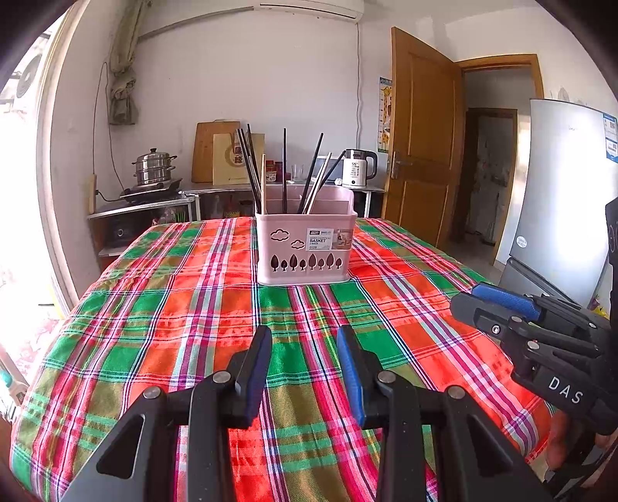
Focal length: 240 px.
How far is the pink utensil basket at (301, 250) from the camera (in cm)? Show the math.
Actual size ≈ 13.9 cm
Opposite edges: (257, 236), (353, 234)
Apparent size = √((353 − 257)² + (236 − 234)²) = 96 px
Distance from the camera = focal length × actual size / apparent size = 240 × 13.9 / 96 = 34.8 cm
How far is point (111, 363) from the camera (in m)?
0.18
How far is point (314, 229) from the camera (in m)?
0.33
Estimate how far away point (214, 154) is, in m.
1.20
